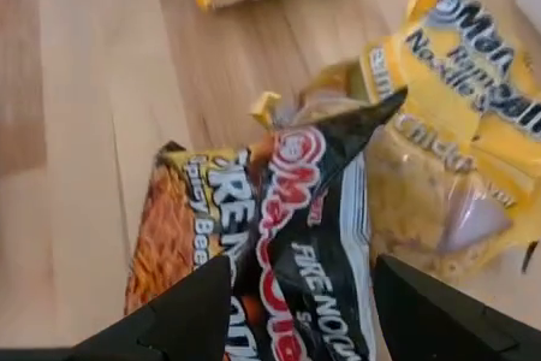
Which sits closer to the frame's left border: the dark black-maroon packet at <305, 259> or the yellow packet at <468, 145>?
the dark black-maroon packet

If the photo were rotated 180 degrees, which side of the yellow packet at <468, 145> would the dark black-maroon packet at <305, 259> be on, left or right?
right

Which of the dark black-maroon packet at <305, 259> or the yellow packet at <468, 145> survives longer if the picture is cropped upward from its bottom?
the yellow packet

